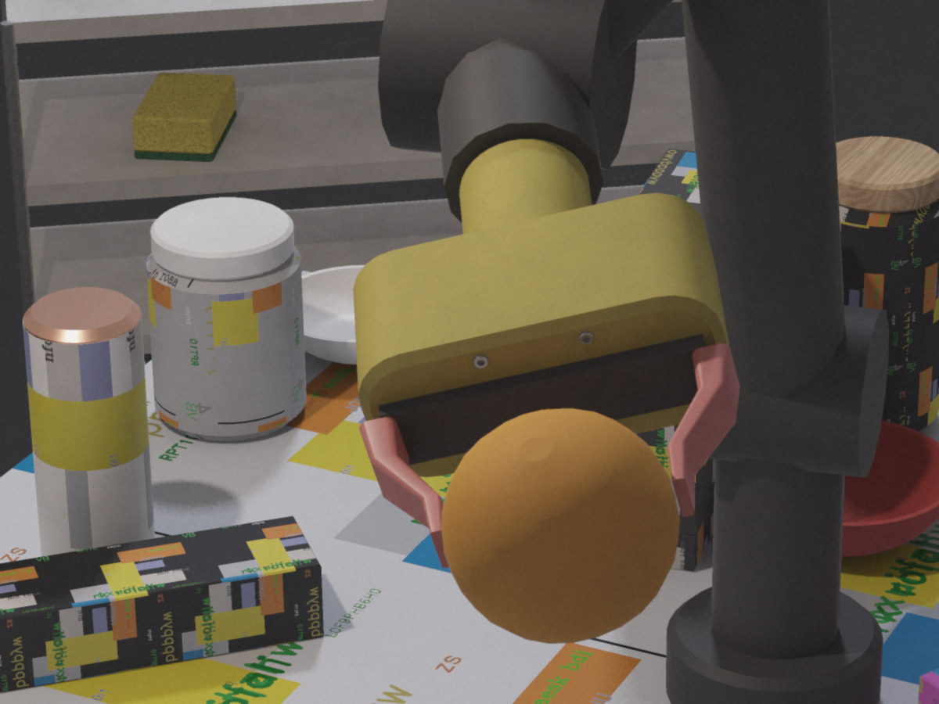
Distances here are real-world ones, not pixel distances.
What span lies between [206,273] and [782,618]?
1.226 feet

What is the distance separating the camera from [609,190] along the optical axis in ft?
9.341

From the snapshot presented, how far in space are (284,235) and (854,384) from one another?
395mm

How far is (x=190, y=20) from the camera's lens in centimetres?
250.4

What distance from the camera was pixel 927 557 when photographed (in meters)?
1.580

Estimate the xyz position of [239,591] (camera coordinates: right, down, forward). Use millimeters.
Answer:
(-101, 106, 1498)

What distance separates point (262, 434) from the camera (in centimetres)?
169.4

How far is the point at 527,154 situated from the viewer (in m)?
1.136

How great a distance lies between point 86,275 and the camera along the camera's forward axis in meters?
2.708

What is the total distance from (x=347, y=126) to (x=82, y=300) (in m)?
1.124

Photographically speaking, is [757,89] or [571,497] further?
[757,89]

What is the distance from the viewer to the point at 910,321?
1.650 meters

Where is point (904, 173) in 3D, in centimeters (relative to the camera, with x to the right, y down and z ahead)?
(20.9, -8.6, 163.1)

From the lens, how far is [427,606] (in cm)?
154.5

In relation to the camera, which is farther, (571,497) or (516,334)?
(516,334)

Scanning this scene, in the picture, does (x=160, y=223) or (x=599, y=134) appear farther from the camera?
(x=160, y=223)

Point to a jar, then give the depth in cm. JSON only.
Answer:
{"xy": [226, 319], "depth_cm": 165.6}

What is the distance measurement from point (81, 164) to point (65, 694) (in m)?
1.140
